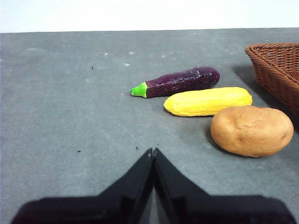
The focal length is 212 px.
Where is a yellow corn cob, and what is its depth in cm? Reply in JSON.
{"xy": [208, 101], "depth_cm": 31.8}
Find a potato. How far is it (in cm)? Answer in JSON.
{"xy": [252, 130], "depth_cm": 23.9}
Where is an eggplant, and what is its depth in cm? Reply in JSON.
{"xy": [180, 80], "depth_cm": 37.4}
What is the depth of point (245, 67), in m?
0.495
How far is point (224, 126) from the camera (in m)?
0.250
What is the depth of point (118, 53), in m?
0.538
